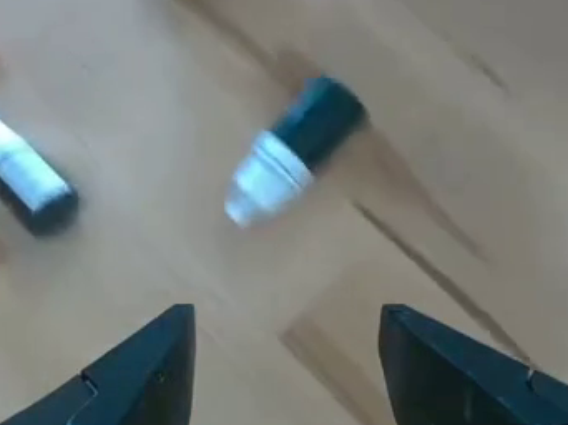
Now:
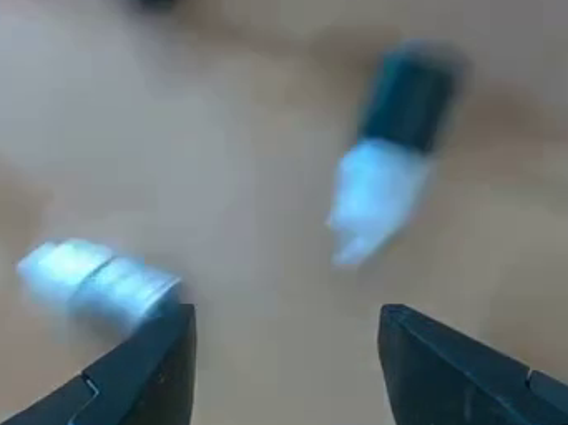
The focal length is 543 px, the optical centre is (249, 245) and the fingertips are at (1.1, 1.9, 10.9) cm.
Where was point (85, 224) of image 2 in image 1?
[24, 110]
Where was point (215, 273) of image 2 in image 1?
[116, 193]
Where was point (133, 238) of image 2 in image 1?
[60, 138]
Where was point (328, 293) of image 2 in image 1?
[204, 243]
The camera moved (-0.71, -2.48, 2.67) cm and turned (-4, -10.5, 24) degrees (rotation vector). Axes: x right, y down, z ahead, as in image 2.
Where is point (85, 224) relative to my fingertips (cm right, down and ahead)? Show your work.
Match in image 1: (24, 110)
Lens distortion: small
Without the rotation = (24, 110) rotated by (4, 10.5, -24) degrees = (88, 159)
Parallax in y = 159 - 224 = -65 px
Pixels from centre = 159 - 245 = -86 px
Depth = (focal length * move down - pixels from centre * move ahead) / parallax = (543 * (-2.48) - (-86) * 2.67) / (-65) = (-1346.64 - (-229.62)) / (-65) = -1117.02 / (-65) = 17.2 cm
Right of the camera = (x - centre x) * depth / focal length = (85 - 249) * 17.2 / 543 = -5.2 cm
Down from the camera = (y - centre y) * depth / focal length = (224 - 245) * 17.2 / 543 = -0.7 cm
From the fingertips = (right, down, depth) - fingertips = (-5.2, -0.7, 17.2) - (1.1, 1.9, 10.9) = (-6.3, -2.6, 6.3) cm
Would the fingertips close on that exact spot? no
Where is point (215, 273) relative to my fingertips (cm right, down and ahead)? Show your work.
Match in image 1: (116, 193)
Lens distortion: small
Without the rotation = (116, 193) rotated by (4, 10.5, -24) degrees = (198, 195)
Parallax in y = 195 - 273 = -78 px
Pixels from centre = 195 - 245 = -50 px
Depth = (focal length * move down - pixels from centre * move ahead) / parallax = (543 * (-2.48) - (-50) * 2.67) / (-78) = (-1346.64 - (-133.5)) / (-78) = -1213.14 / (-78) = 15.6 cm
Right of the camera = (x - centre x) * depth / focal length = (215 - 249) * 15.6 / 543 = -1.0 cm
Down from the camera = (y - centre y) * depth / focal length = (273 - 245) * 15.6 / 543 = 0.8 cm
From the fingertips = (right, down, depth) - fingertips = (-1.0, 0.8, 15.6) - (1.1, 1.9, 10.9) = (-2.1, -1.1, 4.7) cm
Would the fingertips close on that exact spot? no
